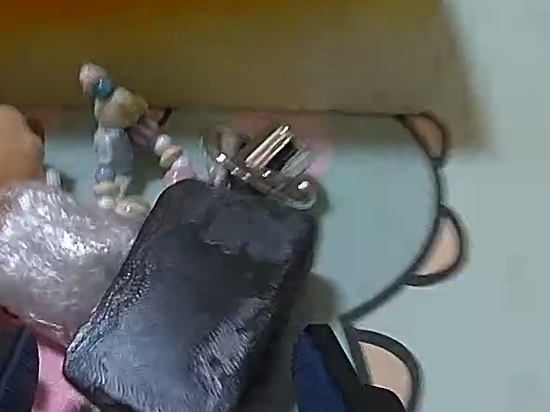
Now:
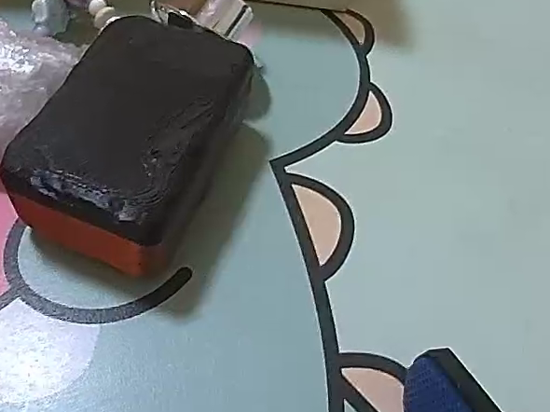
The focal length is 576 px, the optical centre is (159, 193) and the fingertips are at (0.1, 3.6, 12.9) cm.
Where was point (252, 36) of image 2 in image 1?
[320, 165]
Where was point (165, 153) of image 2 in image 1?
[223, 360]
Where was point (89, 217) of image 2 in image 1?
out of view
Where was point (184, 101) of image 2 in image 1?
[241, 293]
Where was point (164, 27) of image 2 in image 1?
[221, 195]
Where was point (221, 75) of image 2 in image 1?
[280, 258]
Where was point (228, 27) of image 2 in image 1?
[292, 170]
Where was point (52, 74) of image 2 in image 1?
[108, 259]
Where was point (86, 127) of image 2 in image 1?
[143, 335]
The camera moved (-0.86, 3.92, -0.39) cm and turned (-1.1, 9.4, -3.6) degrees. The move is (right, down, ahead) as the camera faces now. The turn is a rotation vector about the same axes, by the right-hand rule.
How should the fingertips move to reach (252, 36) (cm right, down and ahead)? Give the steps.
Same point in image 1: (320, 165)
Lens distortion: small
Without the rotation = (320, 165) rotated by (1.1, -9.4, 3.6) degrees = (224, 162)
Parallax in y = 162 - 36 = 126 px
Pixels from centre = 162 - 193 = -31 px
Depth = (focal length * move down - pixels from centre * move ahead) / parallax = (576 * 3.92 - (-31) * (-0.39)) / 126 = (2257.92 - 12.09) / 126 = 2245.83 / 126 = 17.8 cm
Right of the camera: about 3.0 cm
Down from the camera: about -5.0 cm
From the fingertips = (right, down, depth) - fingertips = (3.0, -5.0, 17.8) - (0.1, 3.6, 12.9) = (2.9, -8.6, 4.9) cm
Between the fingers? no
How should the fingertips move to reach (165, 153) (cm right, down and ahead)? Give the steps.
Same point in image 1: (223, 360)
Lens distortion: small
Without the rotation = (223, 360) rotated by (1.1, -9.4, 3.6) degrees = (118, 348)
Parallax in y = 348 - 153 = 195 px
Pixels from centre = 348 - 193 = 155 px
Depth = (focal length * move down - pixels from centre * move ahead) / parallax = (576 * 3.92 - 155 * (-0.39)) / 195 = (2257.92 - (-60.45)) / 195 = 2318.37 / 195 = 11.9 cm
Right of the camera = (x - centre x) * depth / focal length = (165 - 159) * 11.9 / 576 = 0.1 cm
Down from the camera = (y - centre y) * depth / focal length = (153 - 193) * 11.9 / 576 = -0.8 cm
From the fingertips = (right, down, depth) - fingertips = (0.1, -0.8, 11.9) - (0.1, 3.6, 12.9) = (0.0, -4.4, -1.0) cm
Between the fingers? no
